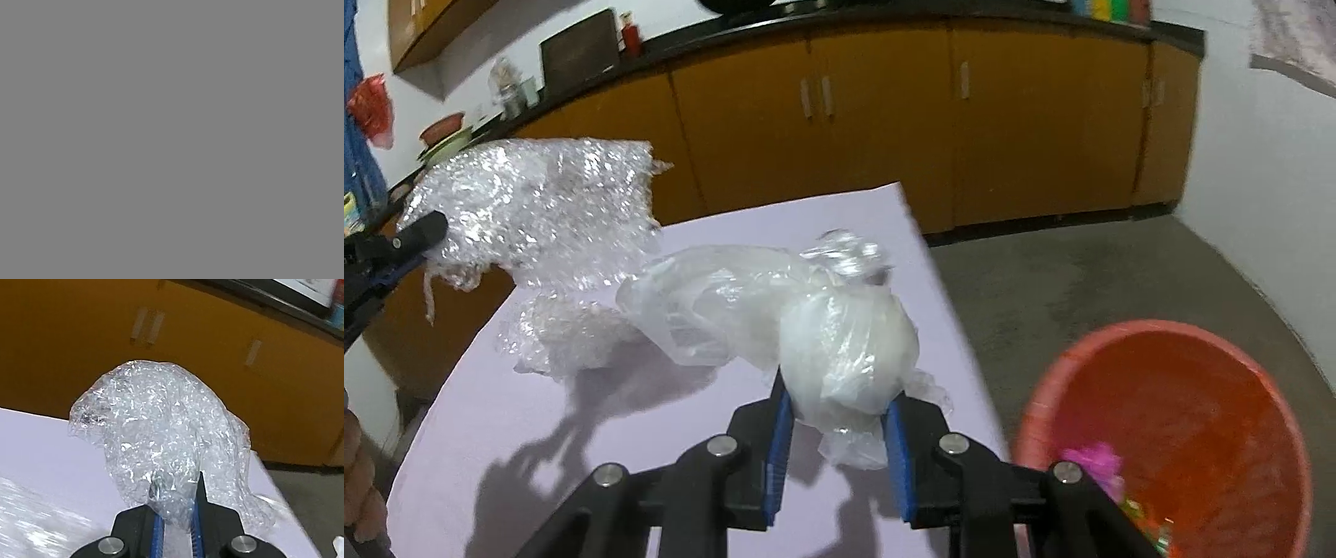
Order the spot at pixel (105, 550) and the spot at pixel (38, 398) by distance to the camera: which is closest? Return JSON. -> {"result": "spot at pixel (105, 550)"}
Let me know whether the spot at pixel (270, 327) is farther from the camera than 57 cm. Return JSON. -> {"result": true}
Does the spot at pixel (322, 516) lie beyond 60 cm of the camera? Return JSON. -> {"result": true}
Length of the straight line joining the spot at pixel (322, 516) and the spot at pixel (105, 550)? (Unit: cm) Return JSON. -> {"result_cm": 152.0}
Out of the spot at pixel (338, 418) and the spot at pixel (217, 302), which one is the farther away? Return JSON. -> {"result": "spot at pixel (338, 418)"}
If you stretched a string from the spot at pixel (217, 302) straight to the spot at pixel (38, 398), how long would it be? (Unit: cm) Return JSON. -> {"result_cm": 69.9}
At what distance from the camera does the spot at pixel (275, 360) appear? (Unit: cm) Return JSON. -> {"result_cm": 120.8}
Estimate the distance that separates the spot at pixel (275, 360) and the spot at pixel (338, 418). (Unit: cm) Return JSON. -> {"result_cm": 56.6}
